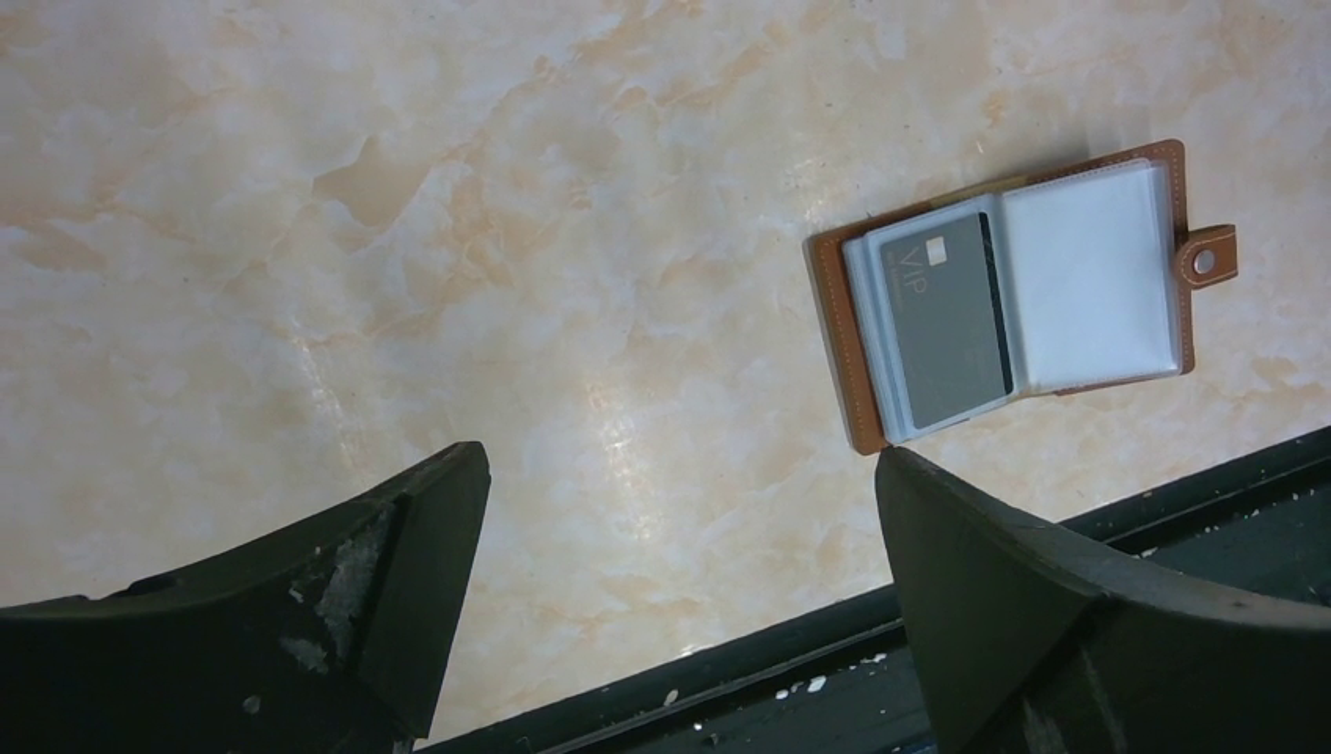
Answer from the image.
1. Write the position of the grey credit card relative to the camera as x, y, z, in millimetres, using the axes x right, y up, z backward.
(114, 47, -291)
